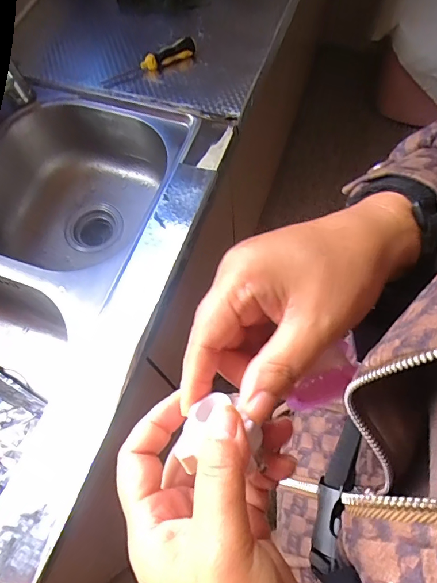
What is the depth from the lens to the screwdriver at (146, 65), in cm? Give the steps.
Opposite edges: (101, 84), (195, 45)
Actual size across the line of sight ≈ 17.2 cm
Size in pixels = √((195 − 101)² + (84 − 45)²) = 102 px
Focal length ≈ 410 px
Depth = focal length × actual size / size in pixels = 410 × 17.2 / 102 = 69.1 cm
